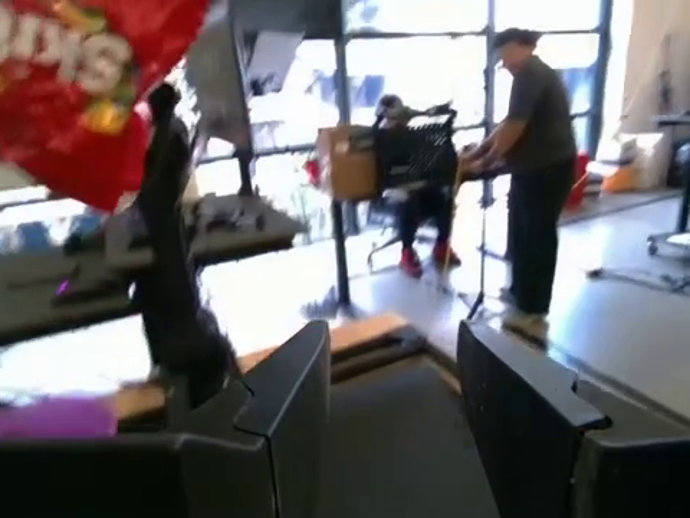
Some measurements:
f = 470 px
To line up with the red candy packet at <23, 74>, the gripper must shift left.
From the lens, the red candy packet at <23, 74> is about 11.2 centimetres away.
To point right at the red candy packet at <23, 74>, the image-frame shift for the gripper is up.
